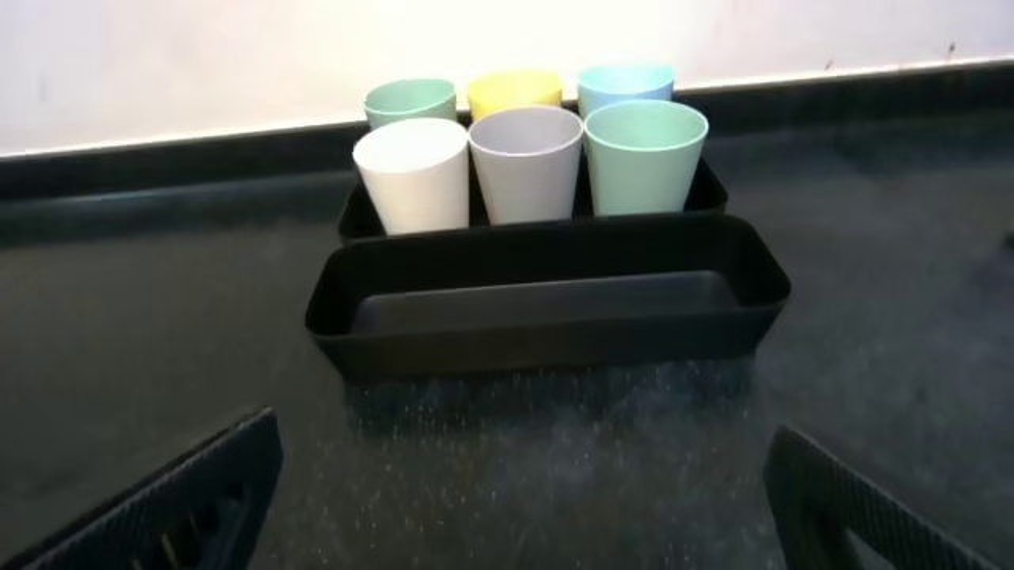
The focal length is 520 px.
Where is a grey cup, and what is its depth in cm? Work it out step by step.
Pixel: (528, 159)
Endpoints: (474, 167), (579, 160)
Size in pixels = √((579 − 474)² + (167 − 160)²) = 105 px
True size ≈ 6.5 cm
Distance = focal length × true size ÷ size in pixels = 520 × 6.5 ÷ 105 = 32.2 cm
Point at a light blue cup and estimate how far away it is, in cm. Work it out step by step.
Pixel: (623, 79)
Endpoints: (578, 91), (671, 87)
Size in pixels = √((671 − 578)² + (91 − 87)²) = 93 px
True size ≈ 6.6 cm
Distance = focal length × true size ÷ size in pixels = 520 × 6.6 ÷ 93 = 36.9 cm
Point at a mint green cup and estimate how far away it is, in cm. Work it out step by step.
Pixel: (645, 151)
Endpoints: (589, 159), (701, 153)
Size in pixels = √((701 − 589)² + (159 − 153)²) = 112 px
True size ≈ 6.5 cm
Distance = focal length × true size ÷ size in pixels = 520 × 6.5 ÷ 112 = 30.2 cm
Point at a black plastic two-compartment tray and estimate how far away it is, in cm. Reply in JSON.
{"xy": [545, 323], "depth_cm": 25.8}
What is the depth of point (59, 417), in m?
0.298
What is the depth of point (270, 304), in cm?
35.6
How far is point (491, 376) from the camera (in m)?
0.291
